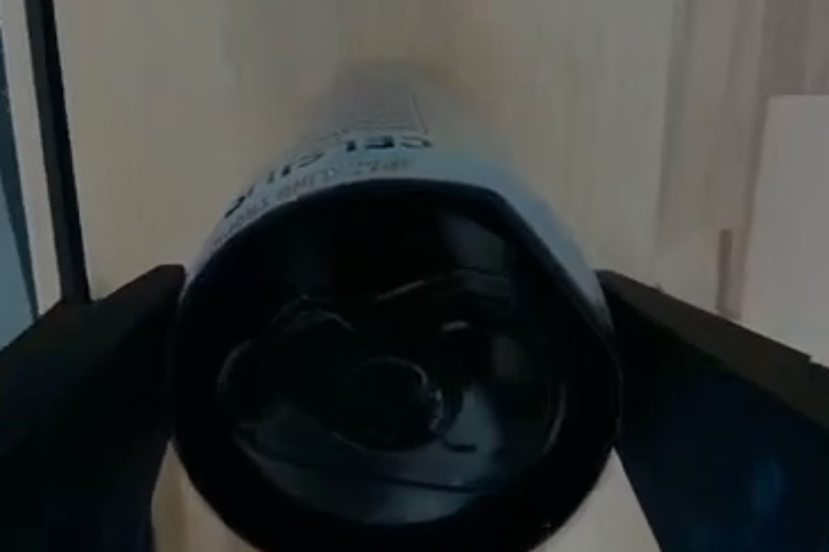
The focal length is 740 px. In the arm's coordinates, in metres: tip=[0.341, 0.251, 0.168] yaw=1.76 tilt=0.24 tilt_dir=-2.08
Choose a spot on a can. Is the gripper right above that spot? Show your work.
Can: pixel (395, 365)
Going straight down, the gripper lands at: (406, 309)
Error right in the image ≈ 0.001 m
Error up in the image ≈ 0.002 m
Image right, in the arm's axes = (cos(yaw), sin(yaw)) = (cos(1.76), sin(1.76)) = (-0.188, 0.982)
Image up, in the arm's axes = (-sin(yaw), cos(yaw)) = (-0.982, -0.188)
Move = error right × image right + error up × image up = 0.001 × (-0.188, 0.982) + 0.002 × (-0.982, -0.188) = (-0.002, 0.001) m
New position = tip + move = (0.341, 0.251) + (-0.002, 0.001) = (0.339, 0.252) m
Distance to move = √((-0.002)² + 0.001²) = 0.002 m
Lined up (within 0.02 m)? 0.002 < 0.02, so yes
